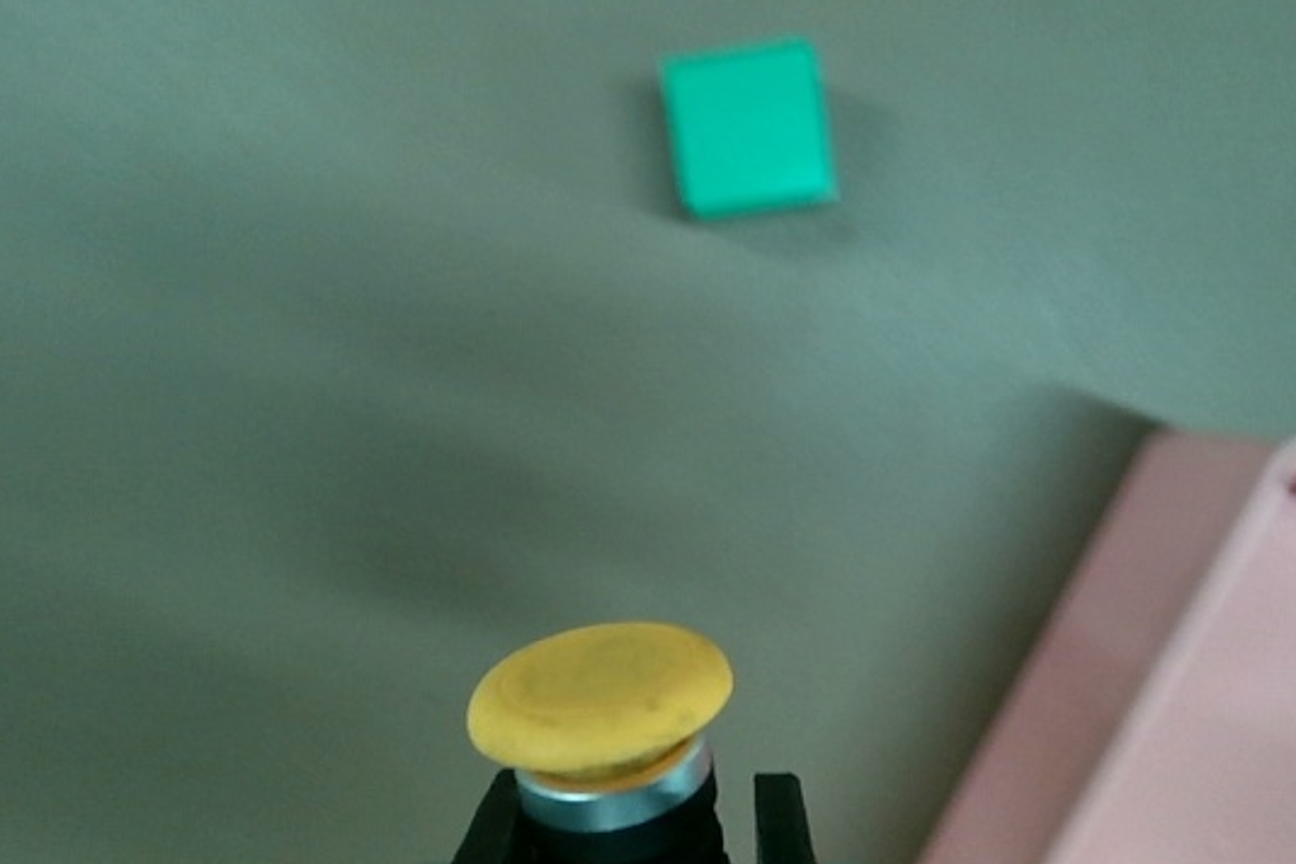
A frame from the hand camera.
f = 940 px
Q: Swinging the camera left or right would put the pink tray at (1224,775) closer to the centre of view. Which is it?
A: right
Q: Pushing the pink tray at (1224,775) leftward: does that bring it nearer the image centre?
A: yes
